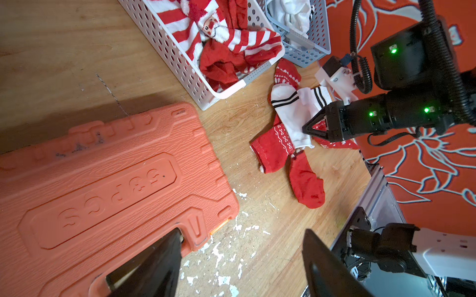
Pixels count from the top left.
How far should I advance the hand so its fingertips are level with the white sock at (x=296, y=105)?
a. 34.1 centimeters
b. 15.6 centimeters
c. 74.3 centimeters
a
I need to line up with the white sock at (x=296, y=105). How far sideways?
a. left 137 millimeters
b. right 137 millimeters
b
